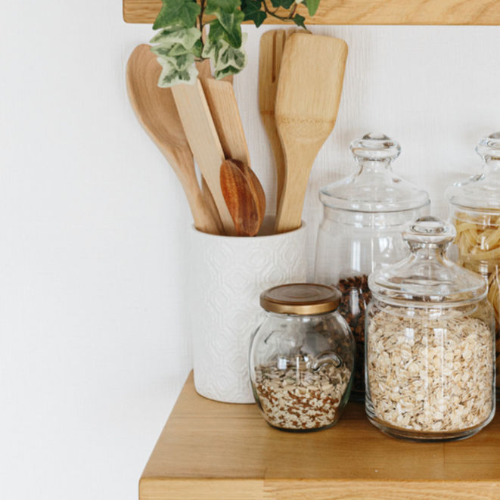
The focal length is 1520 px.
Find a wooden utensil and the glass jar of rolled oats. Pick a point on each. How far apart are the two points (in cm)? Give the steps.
Wooden utensil: at (305, 113), depth ~ 128.5 cm
Glass jar of rolled oats: at (430, 343), depth ~ 119.4 cm
Difference across the image ~ 20.8 cm
Depth difference = 128.5 - 119.4 = 9.1 cm
Straight-line distance = sqrt(difference across the image**2 + depth difference**2) = sqrt(20.8**2 + 9.1**2) = 22.7 cm
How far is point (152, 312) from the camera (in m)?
1.382
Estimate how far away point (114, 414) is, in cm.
139.3
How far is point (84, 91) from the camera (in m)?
1.356
